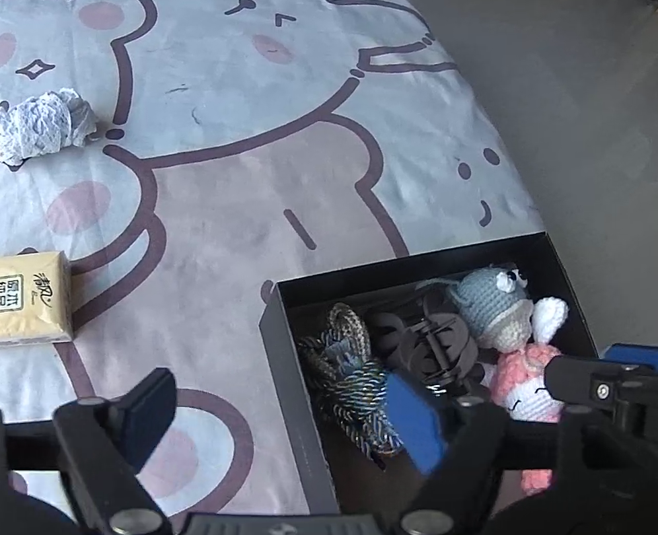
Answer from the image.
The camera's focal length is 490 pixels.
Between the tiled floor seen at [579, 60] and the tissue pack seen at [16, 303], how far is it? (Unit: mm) Approximately 1141 millimetres.
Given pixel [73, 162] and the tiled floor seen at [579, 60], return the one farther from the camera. The tiled floor seen at [579, 60] is the farther one.
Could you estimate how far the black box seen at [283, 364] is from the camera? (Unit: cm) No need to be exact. I'd say 26 centimetres.
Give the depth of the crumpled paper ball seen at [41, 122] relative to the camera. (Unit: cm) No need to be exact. Somewhere near 29 centimetres.
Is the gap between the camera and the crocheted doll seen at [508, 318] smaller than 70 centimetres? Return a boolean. True
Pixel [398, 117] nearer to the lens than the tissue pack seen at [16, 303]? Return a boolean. False
